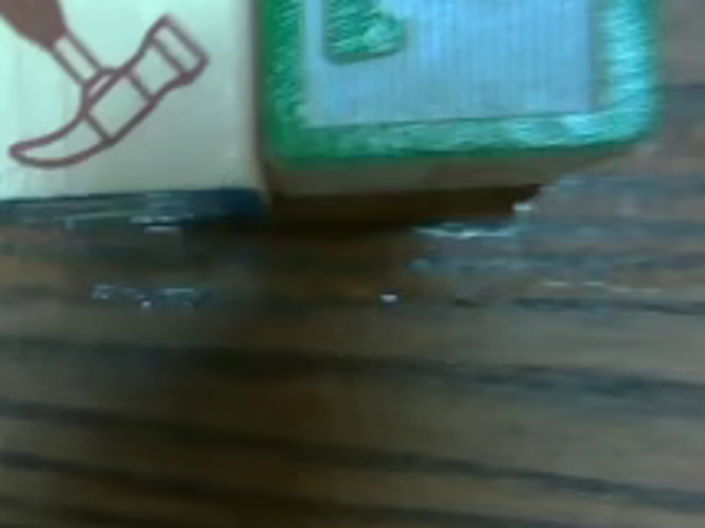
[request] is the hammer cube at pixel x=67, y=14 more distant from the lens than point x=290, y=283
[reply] no
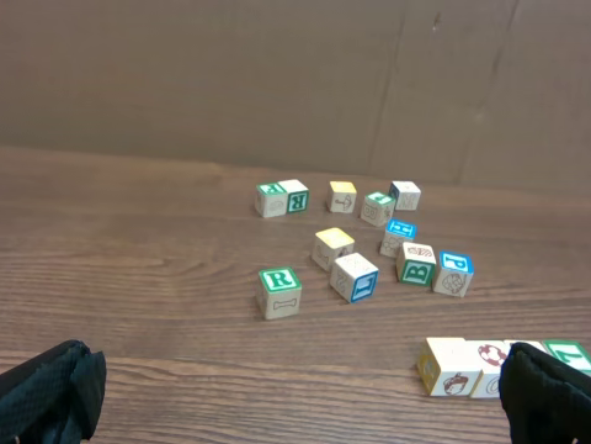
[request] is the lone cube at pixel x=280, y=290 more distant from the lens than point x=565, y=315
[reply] no
